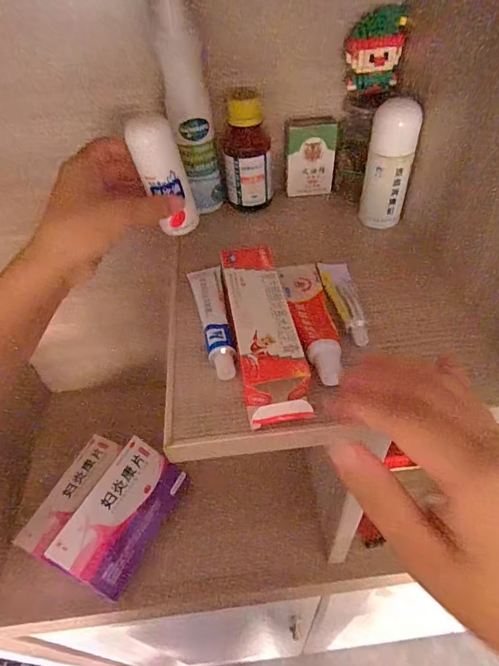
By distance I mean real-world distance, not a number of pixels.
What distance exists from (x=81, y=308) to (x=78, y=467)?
0.220m

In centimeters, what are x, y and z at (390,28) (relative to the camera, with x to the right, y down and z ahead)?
(11.7, -25.2, 33.2)

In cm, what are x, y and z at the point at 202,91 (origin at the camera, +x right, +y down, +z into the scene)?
(-4.0, -20.8, 34.4)

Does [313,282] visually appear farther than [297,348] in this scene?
Yes

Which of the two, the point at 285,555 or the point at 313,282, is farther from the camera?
the point at 285,555

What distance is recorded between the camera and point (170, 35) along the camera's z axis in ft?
1.032

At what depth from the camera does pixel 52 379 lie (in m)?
0.574

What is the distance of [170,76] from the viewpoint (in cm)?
33.4

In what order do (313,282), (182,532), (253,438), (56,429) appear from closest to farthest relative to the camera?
(253,438)
(313,282)
(182,532)
(56,429)

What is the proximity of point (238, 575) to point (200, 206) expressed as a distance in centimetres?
44.9

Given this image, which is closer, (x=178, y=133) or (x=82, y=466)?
(x=178, y=133)

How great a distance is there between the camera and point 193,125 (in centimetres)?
35.5

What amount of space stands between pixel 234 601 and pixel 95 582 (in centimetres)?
17.5

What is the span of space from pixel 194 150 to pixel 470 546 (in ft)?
1.171

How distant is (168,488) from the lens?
0.506 meters

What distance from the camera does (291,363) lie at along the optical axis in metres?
0.244

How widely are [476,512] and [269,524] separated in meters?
0.414

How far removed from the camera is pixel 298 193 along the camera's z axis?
0.424 m

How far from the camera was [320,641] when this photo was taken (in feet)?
3.537

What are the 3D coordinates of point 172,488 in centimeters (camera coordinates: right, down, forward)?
(-9.8, 19.7, 50.8)

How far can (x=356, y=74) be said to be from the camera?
346mm

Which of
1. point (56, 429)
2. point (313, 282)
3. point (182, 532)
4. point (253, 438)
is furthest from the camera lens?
point (56, 429)

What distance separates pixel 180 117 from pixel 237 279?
16.7cm
